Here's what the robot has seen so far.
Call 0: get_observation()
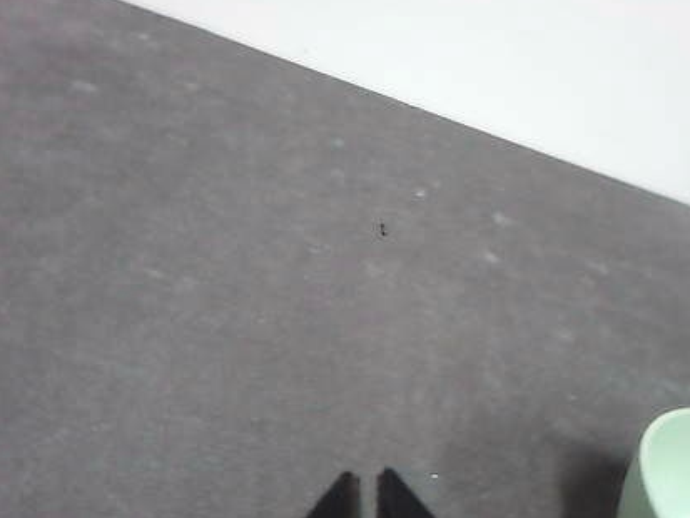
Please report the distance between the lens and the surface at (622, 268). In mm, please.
560

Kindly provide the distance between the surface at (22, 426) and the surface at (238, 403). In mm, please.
79

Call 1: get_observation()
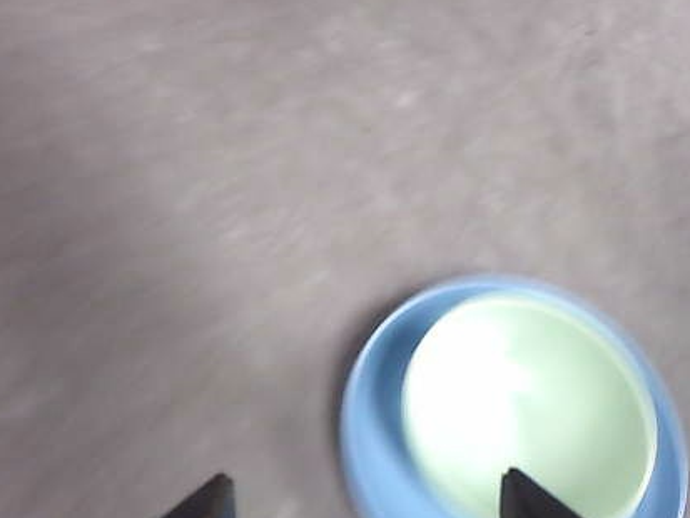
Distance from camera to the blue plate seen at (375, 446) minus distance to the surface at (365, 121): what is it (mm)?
-124

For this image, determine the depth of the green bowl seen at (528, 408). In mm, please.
447

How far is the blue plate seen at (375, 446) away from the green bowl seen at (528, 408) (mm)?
102

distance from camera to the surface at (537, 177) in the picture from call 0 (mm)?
665

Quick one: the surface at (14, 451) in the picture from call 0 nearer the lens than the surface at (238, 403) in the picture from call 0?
Yes

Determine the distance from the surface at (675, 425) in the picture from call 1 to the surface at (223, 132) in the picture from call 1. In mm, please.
336

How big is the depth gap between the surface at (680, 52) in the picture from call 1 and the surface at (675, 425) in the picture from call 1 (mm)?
196

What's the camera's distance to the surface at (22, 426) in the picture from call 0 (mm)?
259

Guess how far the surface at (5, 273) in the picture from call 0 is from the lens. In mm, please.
323

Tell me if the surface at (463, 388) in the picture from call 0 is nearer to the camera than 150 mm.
No

